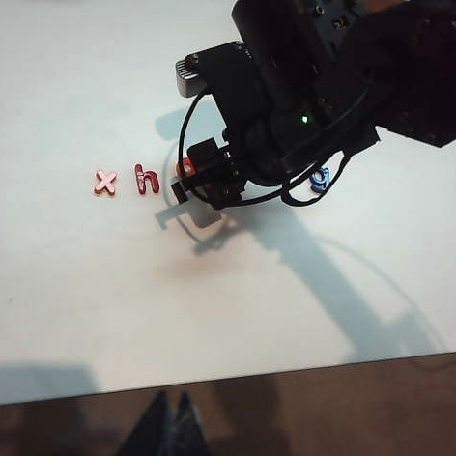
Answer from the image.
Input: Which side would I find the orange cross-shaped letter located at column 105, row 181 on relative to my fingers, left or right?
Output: left
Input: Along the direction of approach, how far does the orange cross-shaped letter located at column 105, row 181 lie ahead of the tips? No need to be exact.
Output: 34 cm
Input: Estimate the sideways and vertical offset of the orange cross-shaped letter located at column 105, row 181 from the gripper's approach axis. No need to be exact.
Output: left: 10 cm / down: 8 cm
